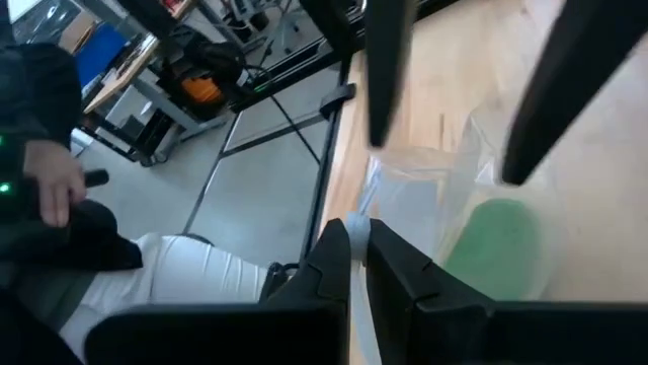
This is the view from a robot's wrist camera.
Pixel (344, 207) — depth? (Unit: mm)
335 millimetres
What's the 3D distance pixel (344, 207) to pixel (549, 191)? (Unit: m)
0.175 metres
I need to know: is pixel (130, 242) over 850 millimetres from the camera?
Nope
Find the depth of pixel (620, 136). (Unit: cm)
21.8 centimetres
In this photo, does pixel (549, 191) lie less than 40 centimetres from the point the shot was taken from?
Yep
